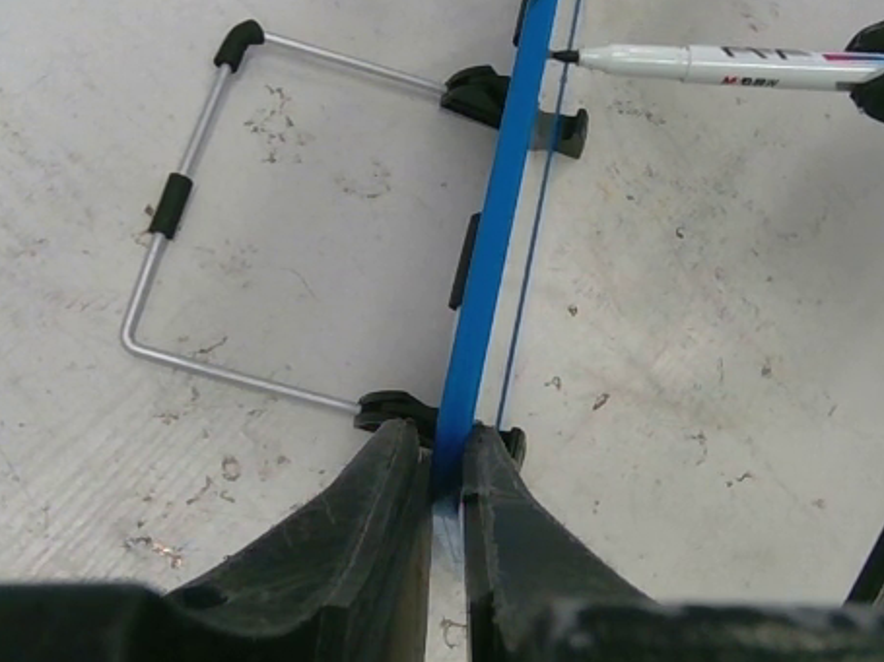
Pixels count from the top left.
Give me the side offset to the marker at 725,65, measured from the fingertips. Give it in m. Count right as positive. 0.071
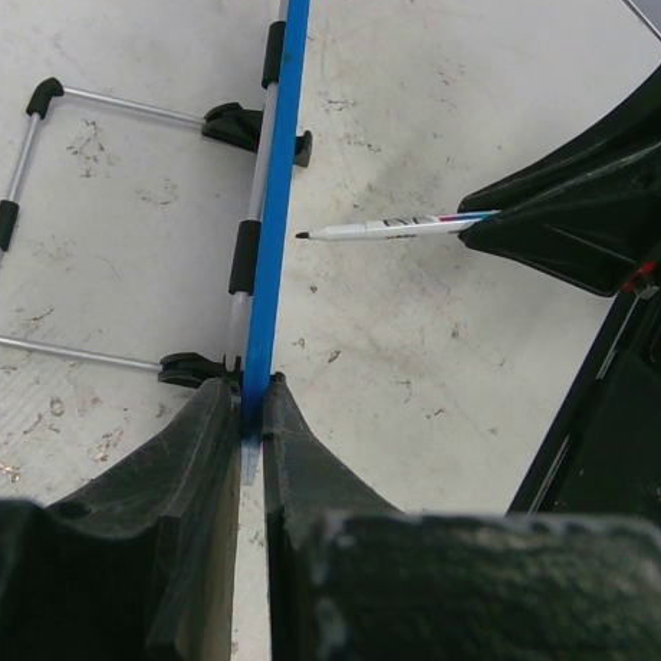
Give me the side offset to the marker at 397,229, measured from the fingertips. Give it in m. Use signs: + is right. 0.068
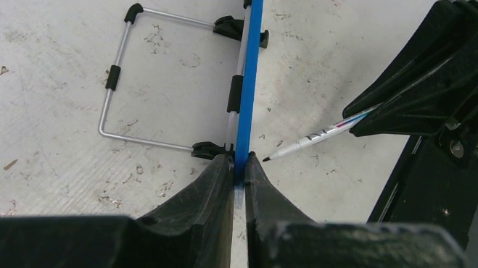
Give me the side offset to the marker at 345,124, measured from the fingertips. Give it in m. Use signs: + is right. 0.090
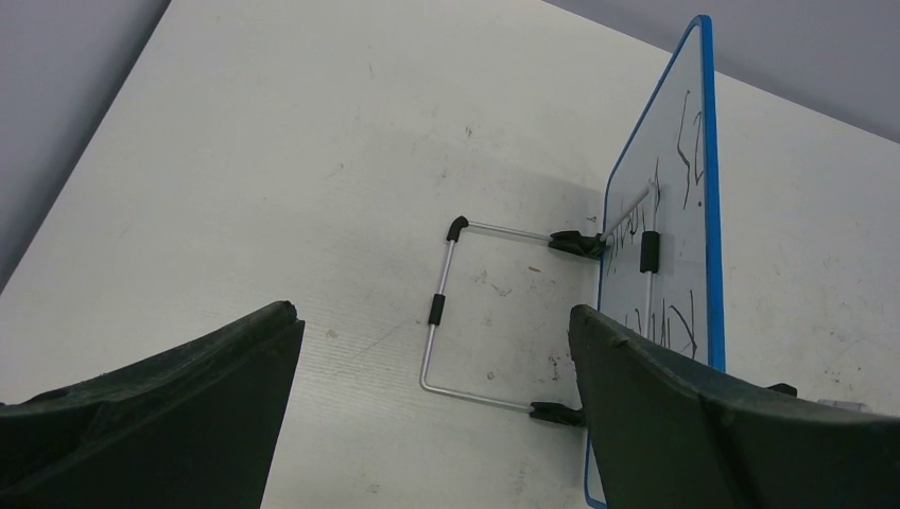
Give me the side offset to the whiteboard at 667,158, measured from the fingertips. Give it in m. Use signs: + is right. 0.143
